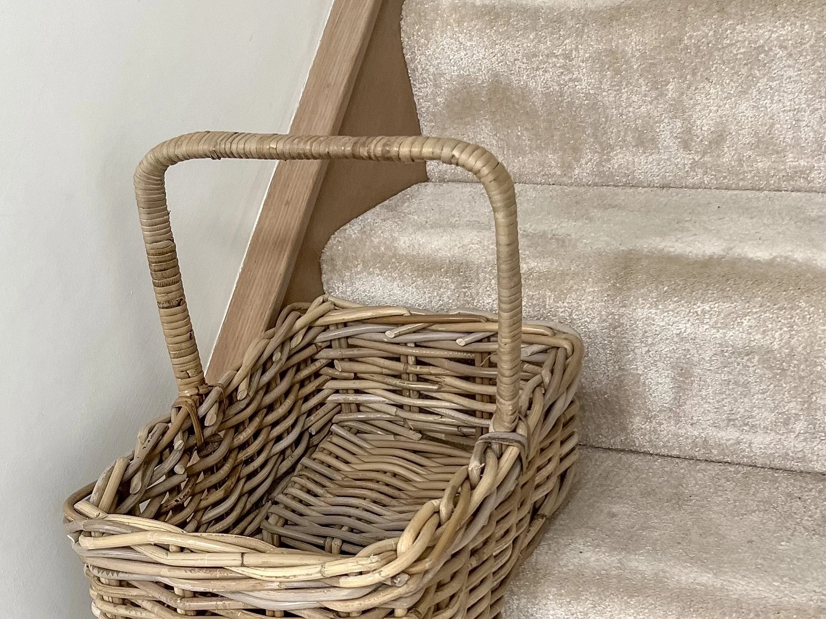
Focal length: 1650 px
estimated 3D distance, the spot at [339, 88] to the wrapped rattan handle grip at [323, 151]: 32.3 cm.
the spot at [71, 284] to the spot at [697, 74] straight line: 50.2 cm.
depth reading for the wrapped rattan handle grip: 95.4 cm.
the spot at [71, 284] depth (from camera): 104.8 cm.
the spot at [825, 504] z-depth: 111.0 cm.
the spot at [339, 88] distance from viewpoint: 125.5 cm.
the spot at [697, 74] z-depth: 121.8 cm.
